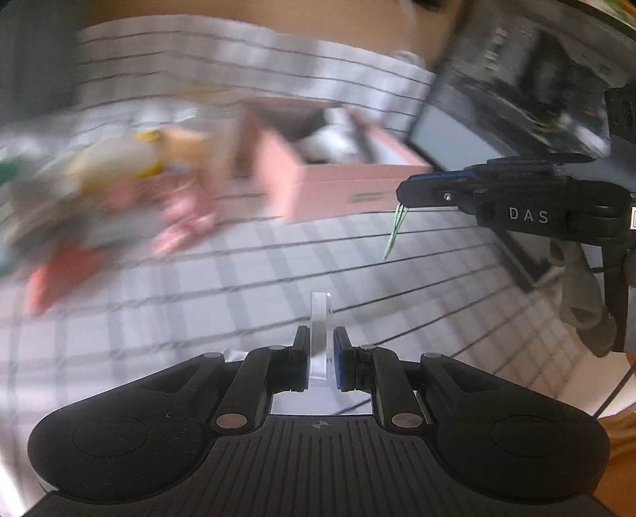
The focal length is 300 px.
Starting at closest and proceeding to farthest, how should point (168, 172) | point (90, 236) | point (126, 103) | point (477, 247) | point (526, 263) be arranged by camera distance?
point (90, 236) < point (168, 172) < point (126, 103) < point (526, 263) < point (477, 247)

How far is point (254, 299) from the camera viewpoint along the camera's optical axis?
0.226 metres

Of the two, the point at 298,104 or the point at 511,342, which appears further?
the point at 298,104

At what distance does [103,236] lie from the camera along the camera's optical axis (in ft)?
0.668

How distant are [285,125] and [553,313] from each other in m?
0.489

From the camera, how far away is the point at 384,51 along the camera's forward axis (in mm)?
438

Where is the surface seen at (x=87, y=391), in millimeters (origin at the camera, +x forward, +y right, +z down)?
(133, -147, 85)

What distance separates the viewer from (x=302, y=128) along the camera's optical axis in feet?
1.386

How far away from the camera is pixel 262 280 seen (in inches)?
9.48

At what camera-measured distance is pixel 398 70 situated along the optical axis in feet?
1.417

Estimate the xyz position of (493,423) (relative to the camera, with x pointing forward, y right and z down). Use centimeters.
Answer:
(5.2, 3.9, 3.7)

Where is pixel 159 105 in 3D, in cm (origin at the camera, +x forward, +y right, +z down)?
(30.7, -20.4, -19.4)

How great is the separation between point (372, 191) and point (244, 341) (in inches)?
8.49

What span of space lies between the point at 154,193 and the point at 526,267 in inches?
17.52

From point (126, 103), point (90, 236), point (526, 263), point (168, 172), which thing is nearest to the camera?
point (90, 236)

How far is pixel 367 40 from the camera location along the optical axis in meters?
0.413

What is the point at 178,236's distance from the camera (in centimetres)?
22.7

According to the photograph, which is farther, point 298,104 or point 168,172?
point 298,104

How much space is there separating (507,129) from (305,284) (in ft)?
1.255

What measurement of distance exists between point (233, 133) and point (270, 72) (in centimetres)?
19.3

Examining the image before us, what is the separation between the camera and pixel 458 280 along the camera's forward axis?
1.047 ft

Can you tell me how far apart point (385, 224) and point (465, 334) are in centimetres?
15.8

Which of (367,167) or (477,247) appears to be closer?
(367,167)
